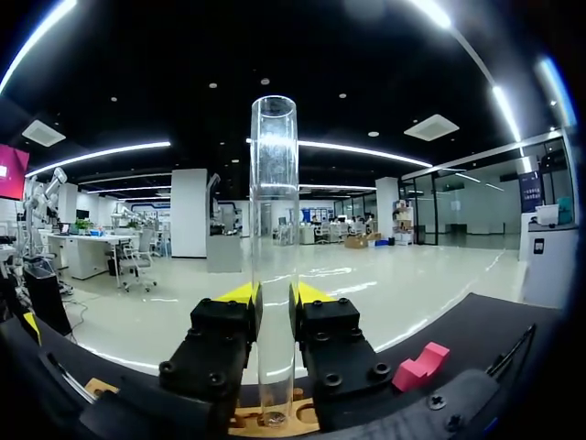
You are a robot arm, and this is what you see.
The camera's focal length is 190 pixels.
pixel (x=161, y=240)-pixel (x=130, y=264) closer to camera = pixel (x=130, y=264)
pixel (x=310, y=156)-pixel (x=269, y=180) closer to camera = pixel (x=269, y=180)
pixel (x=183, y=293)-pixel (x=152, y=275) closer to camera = pixel (x=183, y=293)
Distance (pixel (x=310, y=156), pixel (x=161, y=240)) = 4.57 m
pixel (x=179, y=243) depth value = 4.47 m
